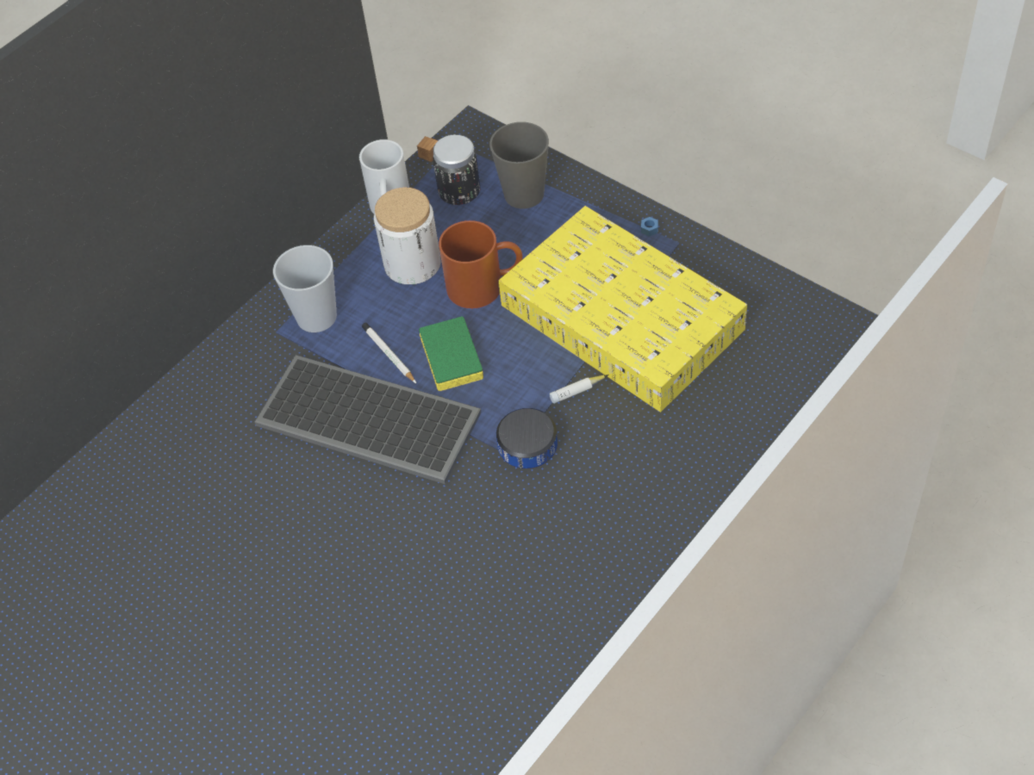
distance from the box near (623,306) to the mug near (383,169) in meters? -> 0.45 metres
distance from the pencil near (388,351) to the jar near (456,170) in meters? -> 0.32 metres
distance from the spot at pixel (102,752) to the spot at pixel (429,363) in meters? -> 0.71 metres
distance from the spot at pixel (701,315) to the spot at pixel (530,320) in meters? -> 0.26 metres
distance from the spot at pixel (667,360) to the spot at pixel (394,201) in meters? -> 0.48 metres
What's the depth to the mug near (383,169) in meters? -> 2.30 metres
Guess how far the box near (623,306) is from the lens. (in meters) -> 2.16 metres
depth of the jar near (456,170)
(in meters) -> 2.32 metres
